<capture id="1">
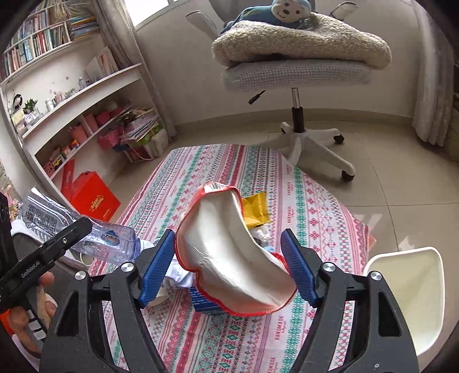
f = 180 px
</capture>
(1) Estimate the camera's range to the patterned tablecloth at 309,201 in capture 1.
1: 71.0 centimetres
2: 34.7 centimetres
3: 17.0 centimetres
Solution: 2
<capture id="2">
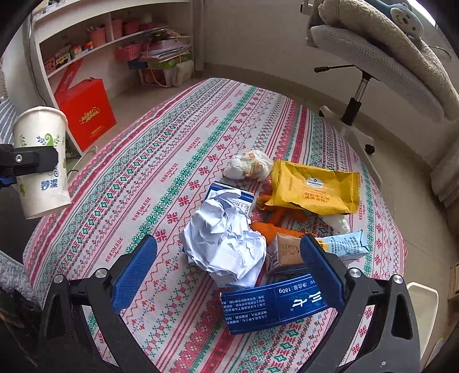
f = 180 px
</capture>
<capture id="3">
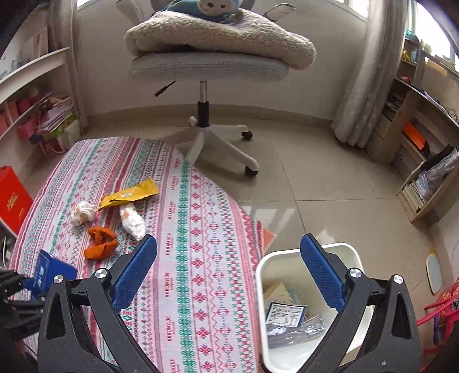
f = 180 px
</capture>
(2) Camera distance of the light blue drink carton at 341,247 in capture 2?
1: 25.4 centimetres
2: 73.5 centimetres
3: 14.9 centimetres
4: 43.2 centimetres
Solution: 3
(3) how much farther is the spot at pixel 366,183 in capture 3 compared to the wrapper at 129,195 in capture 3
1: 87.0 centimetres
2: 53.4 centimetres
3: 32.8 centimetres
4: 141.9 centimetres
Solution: 2
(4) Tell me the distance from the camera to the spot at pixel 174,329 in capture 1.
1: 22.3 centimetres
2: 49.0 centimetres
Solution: 1
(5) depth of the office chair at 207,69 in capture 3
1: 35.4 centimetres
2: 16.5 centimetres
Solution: 1
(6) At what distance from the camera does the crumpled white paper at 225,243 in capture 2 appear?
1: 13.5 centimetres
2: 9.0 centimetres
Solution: 1
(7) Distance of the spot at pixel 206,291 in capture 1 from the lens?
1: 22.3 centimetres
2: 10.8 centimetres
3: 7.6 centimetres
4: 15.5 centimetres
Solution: 2
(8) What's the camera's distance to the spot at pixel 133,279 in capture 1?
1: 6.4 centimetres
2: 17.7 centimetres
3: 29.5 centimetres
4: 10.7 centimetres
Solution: 1
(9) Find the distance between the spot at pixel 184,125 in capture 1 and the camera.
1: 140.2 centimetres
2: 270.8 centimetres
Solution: 1
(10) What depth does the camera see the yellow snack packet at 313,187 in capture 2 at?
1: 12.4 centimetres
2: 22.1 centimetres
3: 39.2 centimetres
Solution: 2
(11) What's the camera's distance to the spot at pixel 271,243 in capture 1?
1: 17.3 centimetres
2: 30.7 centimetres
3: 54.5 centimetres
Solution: 2
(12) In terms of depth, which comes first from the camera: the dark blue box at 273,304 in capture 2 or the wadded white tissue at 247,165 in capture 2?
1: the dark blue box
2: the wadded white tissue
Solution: 1
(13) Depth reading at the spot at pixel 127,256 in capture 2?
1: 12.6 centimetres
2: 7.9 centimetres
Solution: 2
